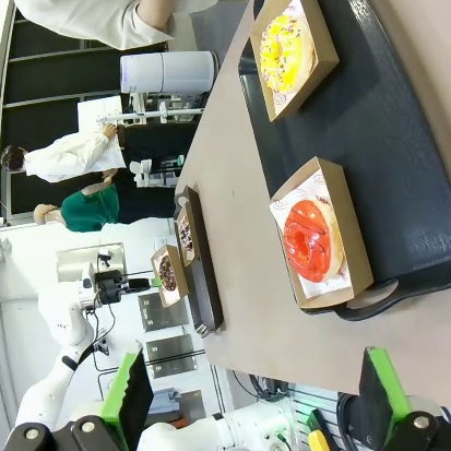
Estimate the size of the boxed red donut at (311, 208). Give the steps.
True size ≈ 14.8 cm
Edge pixels: (301, 168), (338, 303)
Size in pixels = √((338 - 301)² + (303 - 168)²) = 140 px
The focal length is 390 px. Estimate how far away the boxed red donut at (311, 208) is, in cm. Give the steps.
Distance from the camera = focal length · true size / size in pixels = 390 · 14.8 / 140 = 41.2 cm
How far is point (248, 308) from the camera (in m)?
0.78
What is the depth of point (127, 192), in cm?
312.0
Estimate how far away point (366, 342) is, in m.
0.41
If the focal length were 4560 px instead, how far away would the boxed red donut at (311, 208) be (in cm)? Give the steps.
Distance from the camera = focal length · true size / size in pixels = 4560 · 14.8 / 140 = 482.1 cm
